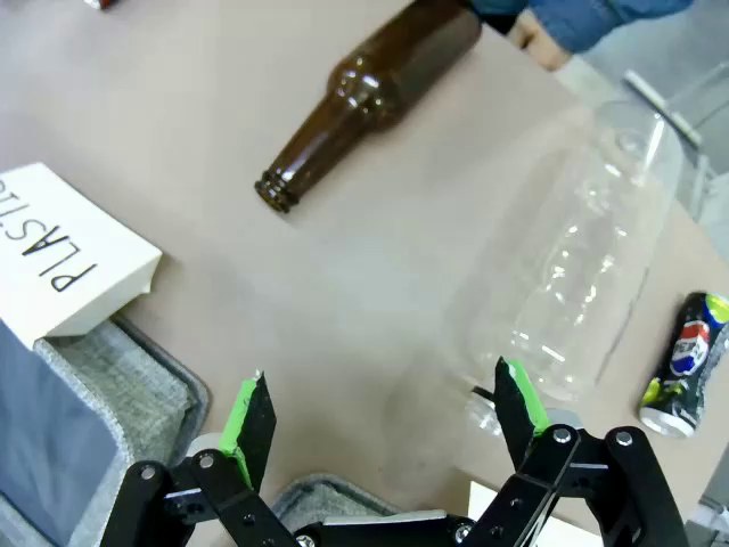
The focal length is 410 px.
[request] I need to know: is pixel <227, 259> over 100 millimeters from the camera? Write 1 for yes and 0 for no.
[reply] 1
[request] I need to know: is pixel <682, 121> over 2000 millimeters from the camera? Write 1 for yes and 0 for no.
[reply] 0
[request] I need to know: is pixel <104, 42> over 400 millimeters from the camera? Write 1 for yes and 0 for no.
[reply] 0
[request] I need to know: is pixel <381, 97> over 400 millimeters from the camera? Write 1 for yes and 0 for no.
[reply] 0
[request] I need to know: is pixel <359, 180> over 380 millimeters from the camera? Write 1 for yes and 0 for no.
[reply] 0
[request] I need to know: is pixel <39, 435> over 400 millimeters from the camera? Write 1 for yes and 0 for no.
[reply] 0
